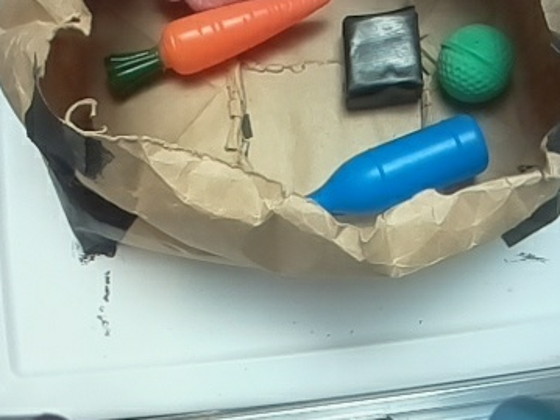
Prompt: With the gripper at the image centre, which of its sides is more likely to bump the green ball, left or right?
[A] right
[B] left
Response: A

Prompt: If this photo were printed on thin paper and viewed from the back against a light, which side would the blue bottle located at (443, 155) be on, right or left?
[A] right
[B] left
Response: B

